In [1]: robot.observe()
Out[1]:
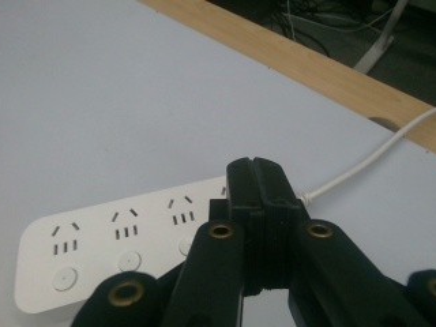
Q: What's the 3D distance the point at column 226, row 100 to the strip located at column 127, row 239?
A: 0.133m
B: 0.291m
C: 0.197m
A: C
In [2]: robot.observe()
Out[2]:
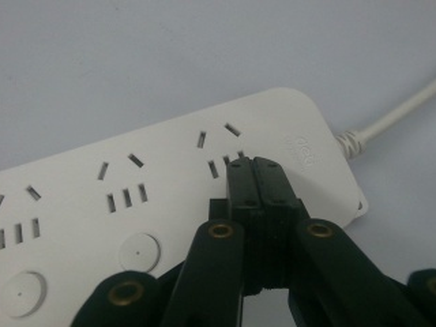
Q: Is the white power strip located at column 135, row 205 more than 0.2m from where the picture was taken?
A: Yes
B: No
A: B
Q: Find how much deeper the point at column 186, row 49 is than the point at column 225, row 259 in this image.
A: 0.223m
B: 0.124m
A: B
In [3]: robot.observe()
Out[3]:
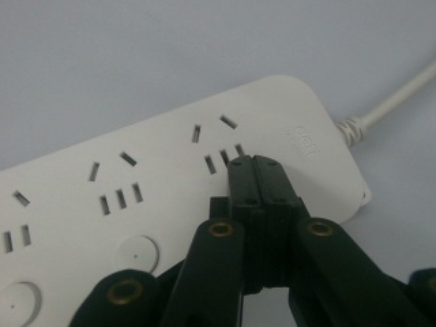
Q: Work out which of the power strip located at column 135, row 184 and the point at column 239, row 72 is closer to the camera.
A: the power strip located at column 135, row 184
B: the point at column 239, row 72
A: A
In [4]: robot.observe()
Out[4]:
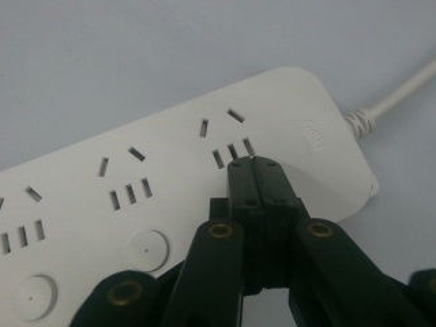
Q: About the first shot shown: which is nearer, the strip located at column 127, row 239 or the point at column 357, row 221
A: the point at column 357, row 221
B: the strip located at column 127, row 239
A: B
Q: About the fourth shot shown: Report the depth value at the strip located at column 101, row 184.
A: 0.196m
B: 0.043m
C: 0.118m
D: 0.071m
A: C
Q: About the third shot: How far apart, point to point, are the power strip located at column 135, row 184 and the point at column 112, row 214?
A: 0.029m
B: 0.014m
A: B
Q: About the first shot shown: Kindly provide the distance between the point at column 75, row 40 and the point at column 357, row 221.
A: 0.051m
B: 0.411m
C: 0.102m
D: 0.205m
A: B
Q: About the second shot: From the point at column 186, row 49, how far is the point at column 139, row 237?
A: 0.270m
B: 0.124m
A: B
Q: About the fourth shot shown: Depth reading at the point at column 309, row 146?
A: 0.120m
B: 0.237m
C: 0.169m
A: A
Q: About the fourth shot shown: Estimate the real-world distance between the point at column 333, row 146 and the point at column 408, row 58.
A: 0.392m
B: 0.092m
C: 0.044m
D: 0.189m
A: B
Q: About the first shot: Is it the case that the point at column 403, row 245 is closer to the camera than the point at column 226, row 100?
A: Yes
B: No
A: A
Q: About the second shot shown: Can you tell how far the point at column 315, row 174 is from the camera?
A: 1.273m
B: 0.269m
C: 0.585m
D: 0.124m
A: D
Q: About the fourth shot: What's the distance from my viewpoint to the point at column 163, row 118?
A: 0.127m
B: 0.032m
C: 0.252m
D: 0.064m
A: A
